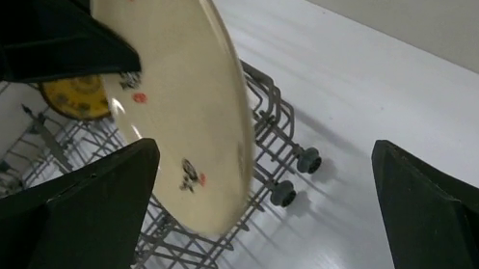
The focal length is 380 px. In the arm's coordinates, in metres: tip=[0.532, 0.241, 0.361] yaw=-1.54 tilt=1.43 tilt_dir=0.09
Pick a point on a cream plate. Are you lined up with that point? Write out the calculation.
Cream plate: at (187, 102)
Going straight down, the gripper lands at: (263, 148)
Offset right in the image ≈ -0.053 m
Offset up in the image ≈ 0.043 m
Image right, in the arm's axes = (cos(yaw), sin(yaw)) = (cos(-1.54), sin(-1.54)) = (0.031, -1.000)
Image up, in the arm's axes = (-sin(yaw), cos(yaw)) = (1.000, 0.031)
Move = offset right × image right + offset up × image up = -0.053 × (0.031, -1.000) + 0.043 × (1.000, 0.031) = (0.041, 0.054) m
Target = tip + move = (0.532, 0.241) + (0.041, 0.054) = (0.573, 0.295) m
Length of the move = √(0.041² + 0.054²) = 0.068 m
Lined up (within 0.02 m)? 0.068 ≥ 0.02, so no
